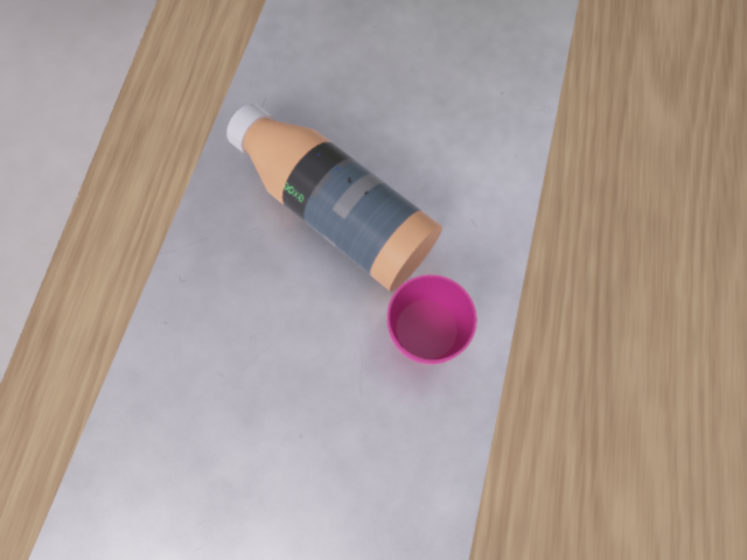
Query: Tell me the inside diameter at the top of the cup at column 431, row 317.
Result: About 4.7 centimeters.
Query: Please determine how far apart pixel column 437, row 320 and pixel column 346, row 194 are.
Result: About 9.4 centimeters.
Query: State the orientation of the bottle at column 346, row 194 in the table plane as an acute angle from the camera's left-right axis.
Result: About 41°.
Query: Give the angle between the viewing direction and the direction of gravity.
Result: About 17°.
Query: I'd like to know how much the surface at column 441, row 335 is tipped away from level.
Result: About 0°.
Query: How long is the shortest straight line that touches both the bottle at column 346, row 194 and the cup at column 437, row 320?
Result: About 0.5 centimeters.
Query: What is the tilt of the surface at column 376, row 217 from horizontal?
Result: About 7°.
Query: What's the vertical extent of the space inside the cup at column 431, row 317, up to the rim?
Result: About 3.2 centimeters.
